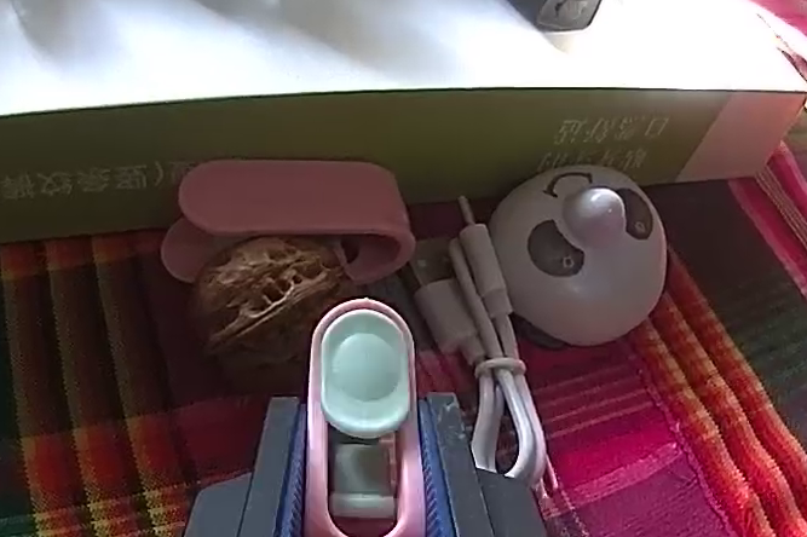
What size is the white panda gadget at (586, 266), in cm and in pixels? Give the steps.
Physical size ≈ 3.9 cm
Opposite edges: (558, 170), (608, 342)
Size in pixels = √((608 − 558)² + (342 − 170)²) = 179 px
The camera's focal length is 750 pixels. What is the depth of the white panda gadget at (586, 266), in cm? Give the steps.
Distance from the camera = focal length × physical size / size in pixels = 750 × 3.9 / 179 = 16.3 cm
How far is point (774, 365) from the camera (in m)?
0.163
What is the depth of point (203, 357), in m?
0.141
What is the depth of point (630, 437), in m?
0.144
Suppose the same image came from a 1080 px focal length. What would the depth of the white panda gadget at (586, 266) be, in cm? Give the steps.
Distance from the camera = focal length × physical size / size in pixels = 1080 × 3.9 / 179 = 23.5 cm
